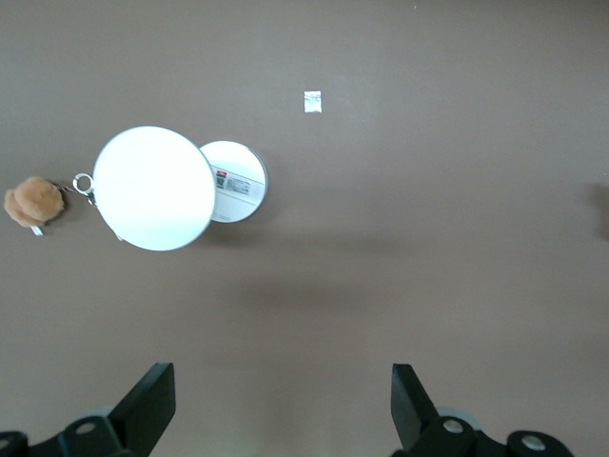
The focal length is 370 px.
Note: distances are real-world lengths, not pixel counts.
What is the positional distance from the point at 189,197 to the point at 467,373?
551 millimetres

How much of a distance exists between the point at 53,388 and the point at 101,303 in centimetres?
18.7

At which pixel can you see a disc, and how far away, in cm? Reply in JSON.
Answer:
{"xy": [176, 186], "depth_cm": 34.3}

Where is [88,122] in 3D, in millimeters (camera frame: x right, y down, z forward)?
(-325, -164, 544)

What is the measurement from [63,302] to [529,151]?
30.59 inches

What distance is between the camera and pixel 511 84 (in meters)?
0.536

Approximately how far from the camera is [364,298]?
0.601m

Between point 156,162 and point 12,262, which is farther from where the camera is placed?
point 12,262

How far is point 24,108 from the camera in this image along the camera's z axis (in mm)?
540

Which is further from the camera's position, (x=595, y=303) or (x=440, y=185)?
(x=595, y=303)

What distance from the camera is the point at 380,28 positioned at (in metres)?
0.520

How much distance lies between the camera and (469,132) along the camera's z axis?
1.803 ft

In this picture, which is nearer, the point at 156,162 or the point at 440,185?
the point at 156,162

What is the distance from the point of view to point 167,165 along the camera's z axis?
339 millimetres

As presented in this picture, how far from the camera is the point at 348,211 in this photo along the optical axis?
57.2 cm

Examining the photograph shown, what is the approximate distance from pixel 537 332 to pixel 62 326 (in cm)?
79.5

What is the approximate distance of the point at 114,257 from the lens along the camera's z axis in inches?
23.09

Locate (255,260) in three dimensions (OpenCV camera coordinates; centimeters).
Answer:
(-8.3, 4.4, 58.8)
